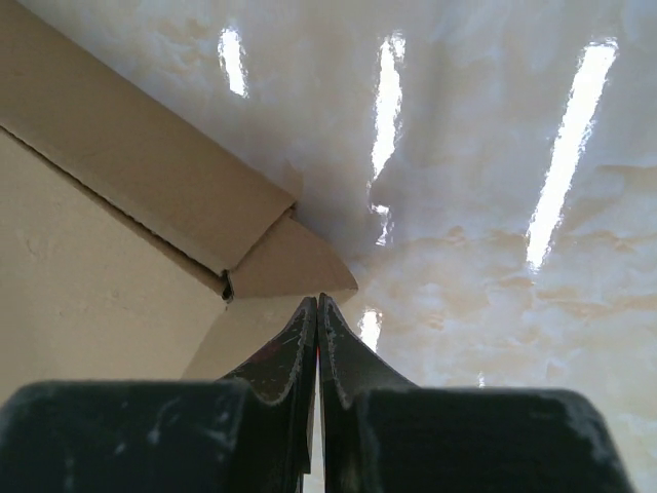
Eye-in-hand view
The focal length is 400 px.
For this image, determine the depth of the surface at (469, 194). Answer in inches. 6.5 inches
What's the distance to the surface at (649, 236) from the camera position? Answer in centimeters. 15.1 centimeters
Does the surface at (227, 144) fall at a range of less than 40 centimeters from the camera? yes
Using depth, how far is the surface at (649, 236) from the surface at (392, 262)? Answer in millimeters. 101 millimeters
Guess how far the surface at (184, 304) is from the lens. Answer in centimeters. 14.5 centimeters
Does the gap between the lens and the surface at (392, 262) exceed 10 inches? no
